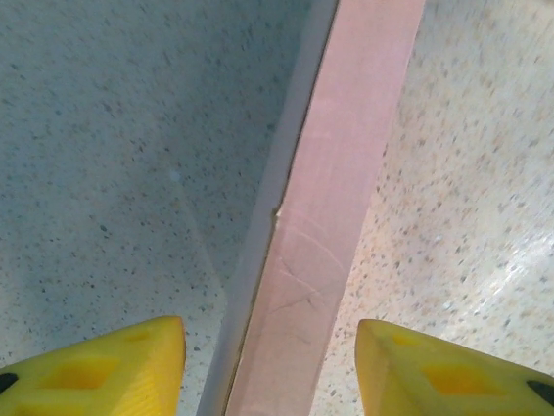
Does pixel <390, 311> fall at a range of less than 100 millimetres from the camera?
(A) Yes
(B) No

B

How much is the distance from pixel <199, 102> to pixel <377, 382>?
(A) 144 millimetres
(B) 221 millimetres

B

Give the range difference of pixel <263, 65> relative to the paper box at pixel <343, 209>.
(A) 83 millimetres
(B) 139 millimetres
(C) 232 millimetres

B

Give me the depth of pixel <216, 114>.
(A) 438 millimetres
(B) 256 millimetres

B

